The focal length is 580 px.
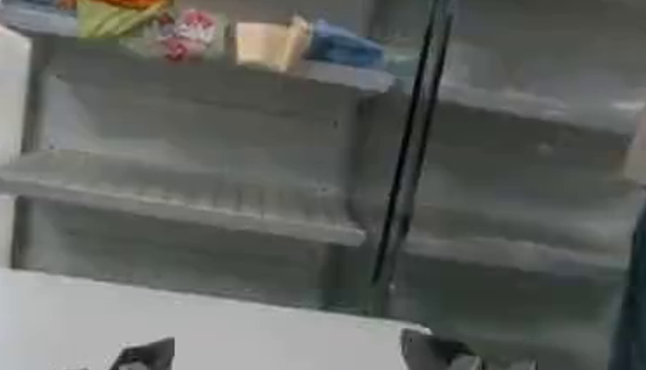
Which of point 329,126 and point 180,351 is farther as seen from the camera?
point 329,126

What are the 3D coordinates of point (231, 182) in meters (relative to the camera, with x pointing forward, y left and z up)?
(1.627, 0.263, 0.006)

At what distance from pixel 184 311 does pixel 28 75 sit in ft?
4.054

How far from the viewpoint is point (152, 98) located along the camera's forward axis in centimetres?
160.5

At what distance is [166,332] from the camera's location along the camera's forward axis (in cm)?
53.1

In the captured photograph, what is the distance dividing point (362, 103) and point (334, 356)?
116.8cm

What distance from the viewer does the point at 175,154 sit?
1639mm

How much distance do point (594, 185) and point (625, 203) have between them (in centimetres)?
11.1

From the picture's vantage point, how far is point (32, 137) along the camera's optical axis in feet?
5.230

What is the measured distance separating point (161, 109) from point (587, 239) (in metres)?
1.254

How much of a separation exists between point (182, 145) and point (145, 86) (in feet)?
0.625

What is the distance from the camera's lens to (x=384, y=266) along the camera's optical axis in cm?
126.9

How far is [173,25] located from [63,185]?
439 mm

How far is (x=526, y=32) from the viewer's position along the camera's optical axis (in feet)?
4.759

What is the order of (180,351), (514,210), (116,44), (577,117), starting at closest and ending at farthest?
(180,351), (116,44), (577,117), (514,210)

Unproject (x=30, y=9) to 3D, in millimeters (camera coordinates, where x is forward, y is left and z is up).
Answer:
(1220, 630, 376)

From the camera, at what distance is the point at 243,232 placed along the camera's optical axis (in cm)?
166.2

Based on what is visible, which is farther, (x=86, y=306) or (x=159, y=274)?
(x=159, y=274)

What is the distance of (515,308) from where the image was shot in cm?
175.1

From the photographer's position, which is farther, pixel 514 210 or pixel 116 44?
pixel 514 210

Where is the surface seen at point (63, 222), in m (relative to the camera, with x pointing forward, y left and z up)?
(1.611, 0.751, -0.107)

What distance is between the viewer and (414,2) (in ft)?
4.280

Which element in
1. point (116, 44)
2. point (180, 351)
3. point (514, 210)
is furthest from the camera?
point (514, 210)
